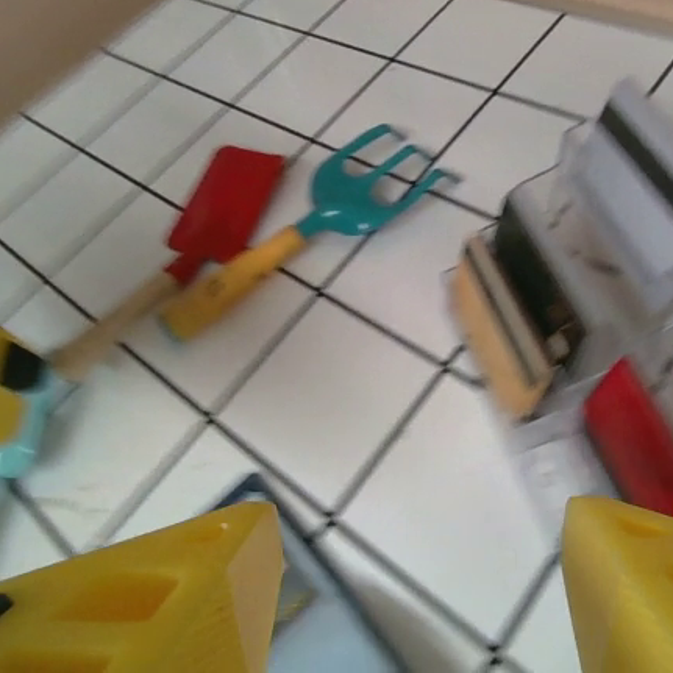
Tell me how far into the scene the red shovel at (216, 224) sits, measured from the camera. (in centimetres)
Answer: ~42.6 cm
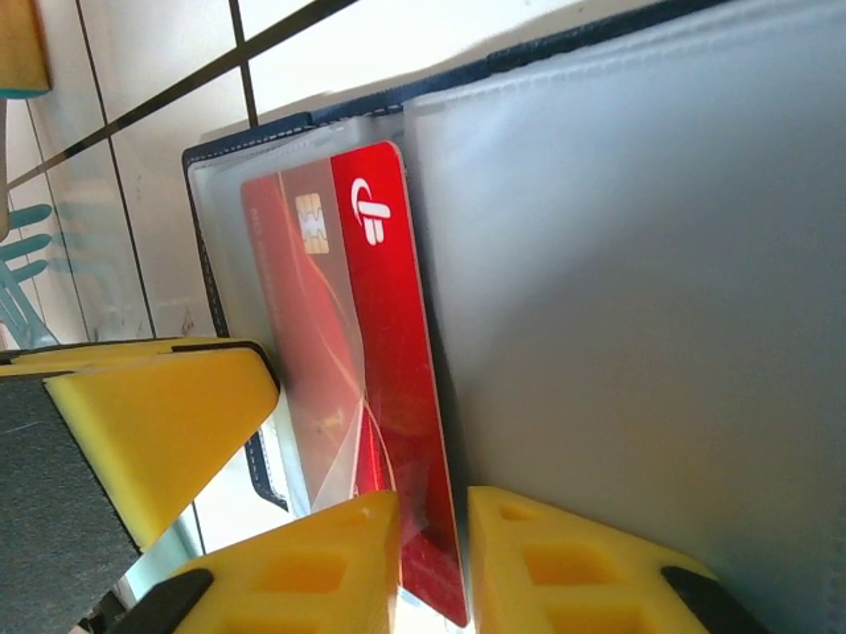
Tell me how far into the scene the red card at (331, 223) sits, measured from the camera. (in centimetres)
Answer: ~8.8 cm
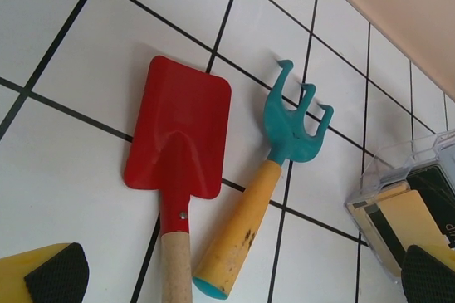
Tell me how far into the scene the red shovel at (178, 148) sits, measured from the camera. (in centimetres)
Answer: ~21.7 cm
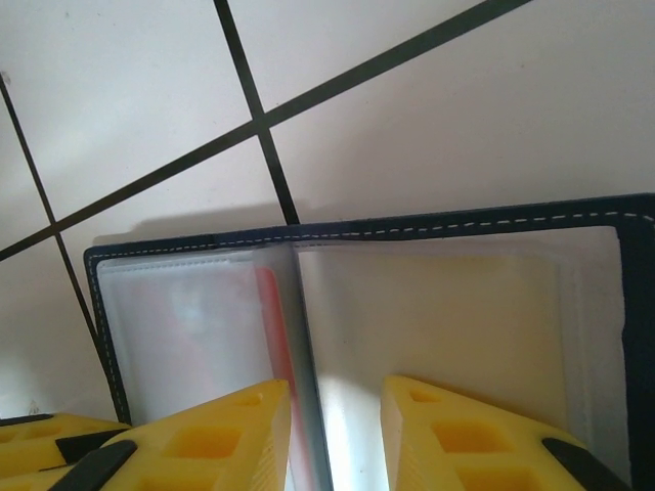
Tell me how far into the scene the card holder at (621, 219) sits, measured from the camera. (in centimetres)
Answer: ~7.1 cm
